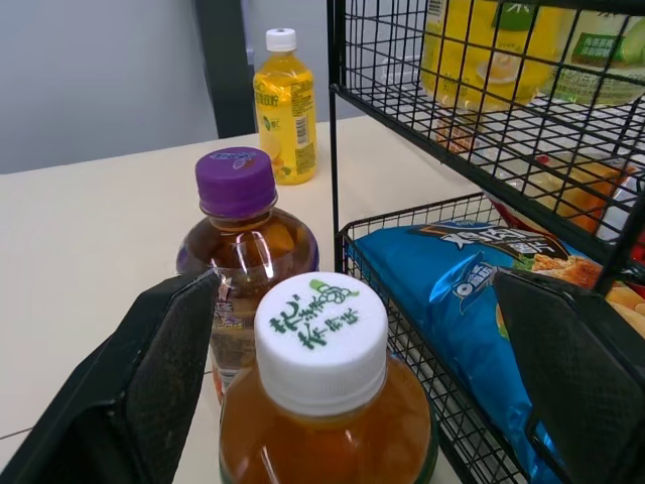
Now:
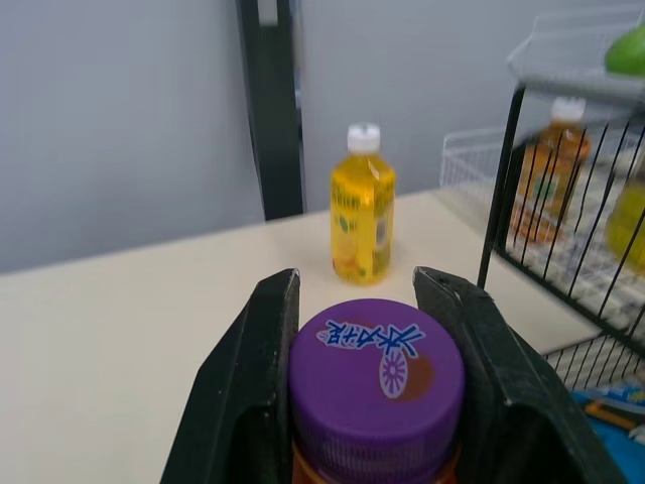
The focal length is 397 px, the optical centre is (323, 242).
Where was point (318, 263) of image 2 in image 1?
hidden
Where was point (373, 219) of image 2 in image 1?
[292, 117]
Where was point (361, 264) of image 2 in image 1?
[285, 163]
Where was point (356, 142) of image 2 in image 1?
[272, 40]
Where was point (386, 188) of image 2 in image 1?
[302, 86]
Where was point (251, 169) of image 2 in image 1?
[203, 94]
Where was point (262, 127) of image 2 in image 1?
[210, 49]
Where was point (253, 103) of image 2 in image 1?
[199, 24]
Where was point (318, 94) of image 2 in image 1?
[266, 17]
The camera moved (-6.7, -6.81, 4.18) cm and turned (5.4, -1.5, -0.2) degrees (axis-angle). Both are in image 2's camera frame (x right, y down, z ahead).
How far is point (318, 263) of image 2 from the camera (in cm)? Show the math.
Match in image 1: hidden, so can't triangulate
Depth by eye: about 45.1 cm
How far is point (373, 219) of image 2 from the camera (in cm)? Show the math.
Match in image 1: (292, 117)
Lens distortion: small
Without the rotation = (292, 117) rotated by (-5.4, 1.5, 0.2) degrees = (303, 157)
Parallax in x = 303 - 373 = -70 px
Pixels from centre = 303 - 323 = -20 px
Depth = (focal length * move right - pixels from centre * move ahead) / parallax = (397 * (-6.7) - (-20) * 4.18) / (-70) = (-2659.9 - (-83.6)) / (-70) = -2576.3 / (-70) = 36.8 cm
